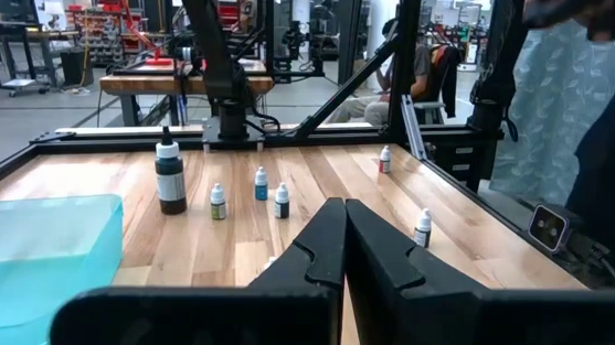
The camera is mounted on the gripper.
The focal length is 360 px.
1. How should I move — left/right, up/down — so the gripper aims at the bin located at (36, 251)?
32.7cm to the left / 18.3cm down.
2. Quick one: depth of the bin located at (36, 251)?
Approx. 40.0cm.
